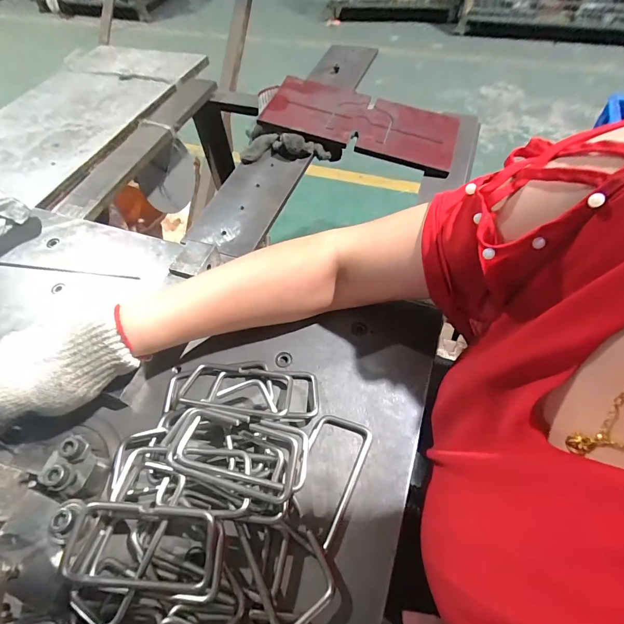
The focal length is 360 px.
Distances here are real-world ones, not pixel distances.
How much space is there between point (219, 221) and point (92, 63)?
728mm

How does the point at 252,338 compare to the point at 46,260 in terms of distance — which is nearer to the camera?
the point at 252,338

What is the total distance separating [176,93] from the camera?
0.762 meters

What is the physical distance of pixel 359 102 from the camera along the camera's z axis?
2.011 feet

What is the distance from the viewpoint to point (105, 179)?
583 mm

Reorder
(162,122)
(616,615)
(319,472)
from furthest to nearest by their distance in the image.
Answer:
1. (162,122)
2. (319,472)
3. (616,615)

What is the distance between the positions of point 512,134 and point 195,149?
182.8 centimetres

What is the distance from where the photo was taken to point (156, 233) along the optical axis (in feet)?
3.365

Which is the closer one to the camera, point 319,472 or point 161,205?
point 319,472

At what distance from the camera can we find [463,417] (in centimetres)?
30.0

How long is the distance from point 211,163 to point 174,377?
75.3 centimetres

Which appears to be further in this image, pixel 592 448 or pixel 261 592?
pixel 261 592

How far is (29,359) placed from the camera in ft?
0.992

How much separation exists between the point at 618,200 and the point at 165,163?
765 millimetres

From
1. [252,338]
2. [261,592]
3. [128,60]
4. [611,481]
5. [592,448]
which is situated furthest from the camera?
[128,60]

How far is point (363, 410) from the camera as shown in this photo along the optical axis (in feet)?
1.102

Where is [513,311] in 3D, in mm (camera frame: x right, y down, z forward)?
(162, -1, 286)

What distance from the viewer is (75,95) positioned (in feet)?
2.488

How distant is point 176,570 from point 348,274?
0.283 m

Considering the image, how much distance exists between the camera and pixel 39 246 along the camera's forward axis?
0.485m

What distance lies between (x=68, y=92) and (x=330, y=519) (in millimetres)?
969

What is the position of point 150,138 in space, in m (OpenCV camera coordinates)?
(-0.289, -0.310, 0.637)

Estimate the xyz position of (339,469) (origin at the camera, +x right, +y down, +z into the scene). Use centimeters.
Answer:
(2.4, 13.6, 30.9)
